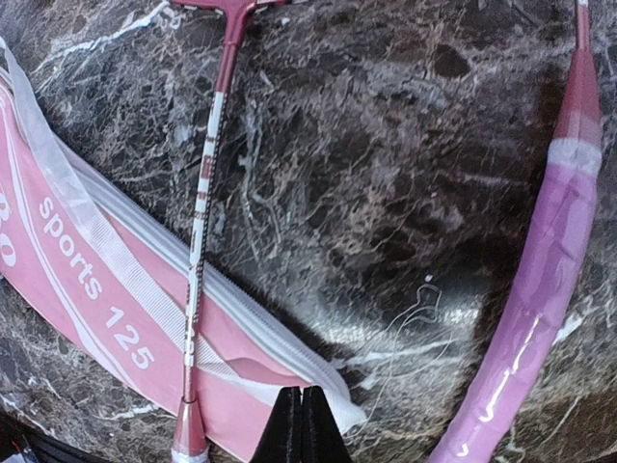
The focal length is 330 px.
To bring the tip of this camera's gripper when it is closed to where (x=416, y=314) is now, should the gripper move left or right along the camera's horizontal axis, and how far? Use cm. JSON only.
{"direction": "right", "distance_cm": 5.2}

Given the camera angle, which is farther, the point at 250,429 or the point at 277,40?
the point at 250,429

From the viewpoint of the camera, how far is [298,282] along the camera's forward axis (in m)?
0.15

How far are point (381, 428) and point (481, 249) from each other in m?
0.11

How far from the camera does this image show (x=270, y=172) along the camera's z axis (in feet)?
0.49

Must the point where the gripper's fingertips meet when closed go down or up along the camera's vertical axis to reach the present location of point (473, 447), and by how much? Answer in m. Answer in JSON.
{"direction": "down", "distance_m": 0.046}

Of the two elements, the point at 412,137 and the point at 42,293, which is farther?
the point at 42,293

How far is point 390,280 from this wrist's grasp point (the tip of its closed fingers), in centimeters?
6.8

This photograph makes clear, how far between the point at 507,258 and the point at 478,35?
100mm

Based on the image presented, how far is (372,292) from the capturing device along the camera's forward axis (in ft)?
0.47

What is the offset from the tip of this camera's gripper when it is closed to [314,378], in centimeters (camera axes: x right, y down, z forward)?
(0.6, 1.3, 4.3)

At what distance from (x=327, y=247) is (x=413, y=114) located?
69 millimetres

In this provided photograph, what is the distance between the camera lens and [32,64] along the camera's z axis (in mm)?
193

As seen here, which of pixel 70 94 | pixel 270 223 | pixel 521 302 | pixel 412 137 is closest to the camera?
pixel 521 302

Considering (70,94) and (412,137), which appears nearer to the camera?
(412,137)

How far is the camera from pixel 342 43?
13.1 cm

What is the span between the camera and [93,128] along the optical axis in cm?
17.7

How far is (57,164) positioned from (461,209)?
22.6 centimetres

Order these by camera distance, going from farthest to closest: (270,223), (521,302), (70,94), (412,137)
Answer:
(70,94)
(270,223)
(412,137)
(521,302)

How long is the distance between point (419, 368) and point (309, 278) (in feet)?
0.23

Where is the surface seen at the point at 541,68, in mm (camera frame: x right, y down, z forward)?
(108, -73, 108)

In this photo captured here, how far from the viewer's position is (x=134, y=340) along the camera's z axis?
178mm

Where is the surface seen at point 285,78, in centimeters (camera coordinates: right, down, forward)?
(-0.6, -7.0, 14.0)

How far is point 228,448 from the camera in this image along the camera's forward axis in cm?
17.0

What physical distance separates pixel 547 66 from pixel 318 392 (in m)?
0.16

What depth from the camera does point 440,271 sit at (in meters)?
0.13

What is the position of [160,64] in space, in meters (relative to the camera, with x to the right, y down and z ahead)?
(-0.078, -0.094, 0.157)
